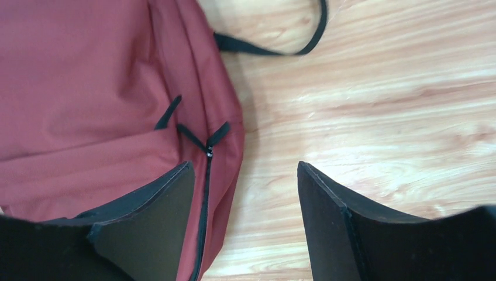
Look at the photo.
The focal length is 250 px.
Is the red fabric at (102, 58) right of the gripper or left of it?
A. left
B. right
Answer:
A
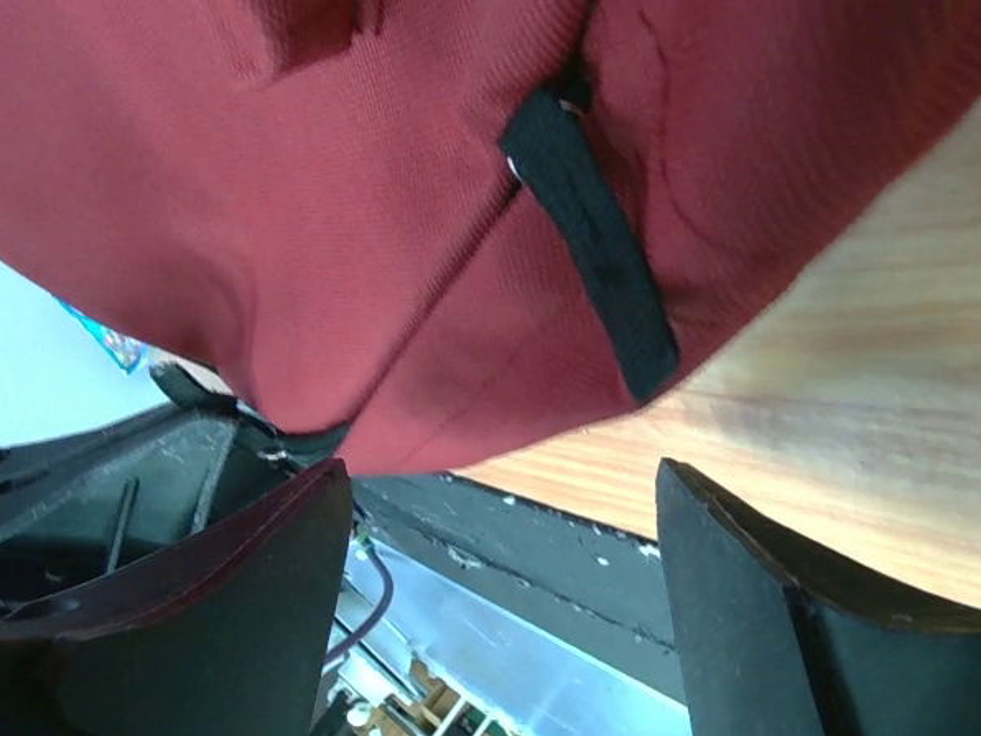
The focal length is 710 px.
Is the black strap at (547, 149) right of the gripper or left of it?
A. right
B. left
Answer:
A
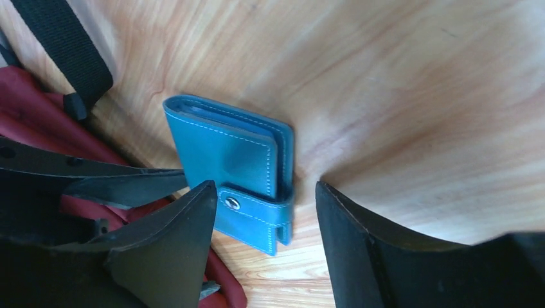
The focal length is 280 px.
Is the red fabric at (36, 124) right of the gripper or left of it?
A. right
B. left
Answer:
B
